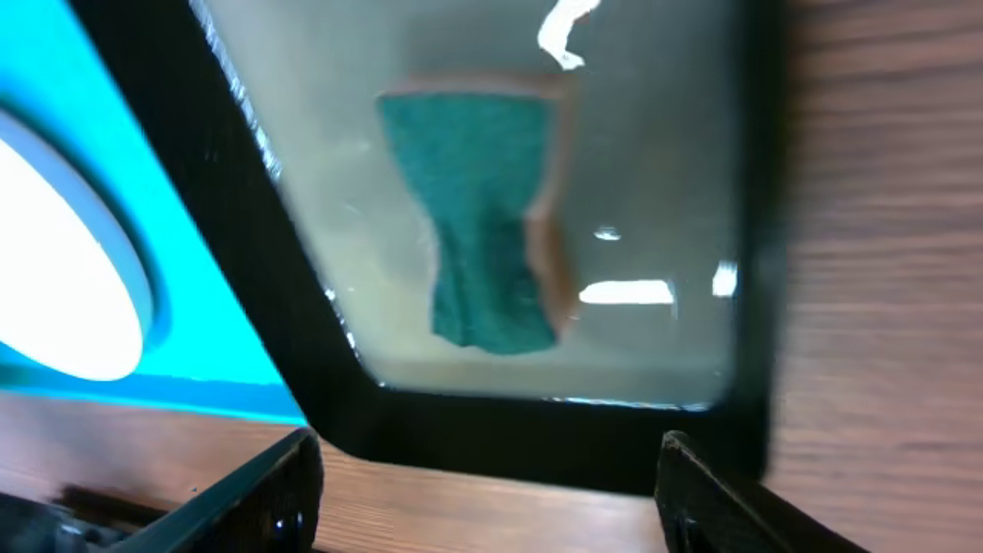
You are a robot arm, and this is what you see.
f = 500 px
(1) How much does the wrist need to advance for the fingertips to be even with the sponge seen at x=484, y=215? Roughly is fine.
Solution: Estimated 0.10 metres.
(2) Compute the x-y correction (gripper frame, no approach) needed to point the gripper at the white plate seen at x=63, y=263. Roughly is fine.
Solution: The gripper should go 0.24 metres left and 0.04 metres down.
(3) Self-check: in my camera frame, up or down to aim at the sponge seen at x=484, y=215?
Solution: I'd say up.
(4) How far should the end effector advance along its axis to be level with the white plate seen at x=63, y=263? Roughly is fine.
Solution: The white plate seen at x=63, y=263 is 0.19 metres ahead.
